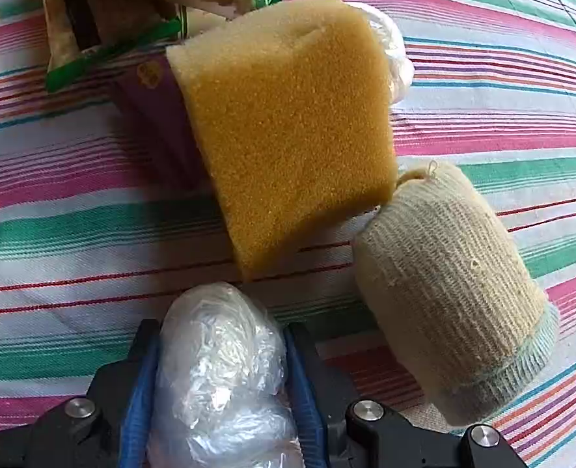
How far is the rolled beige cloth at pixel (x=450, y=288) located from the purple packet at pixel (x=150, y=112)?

105 millimetres

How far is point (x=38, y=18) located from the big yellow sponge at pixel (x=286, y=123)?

153 millimetres

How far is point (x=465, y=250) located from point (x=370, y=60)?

54 millimetres

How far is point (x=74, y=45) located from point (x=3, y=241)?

82 millimetres

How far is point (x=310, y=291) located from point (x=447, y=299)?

47 millimetres

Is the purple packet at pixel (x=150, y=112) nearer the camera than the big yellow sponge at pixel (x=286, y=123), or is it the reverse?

the big yellow sponge

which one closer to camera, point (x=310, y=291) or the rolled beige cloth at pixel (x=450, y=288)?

the rolled beige cloth at pixel (x=450, y=288)

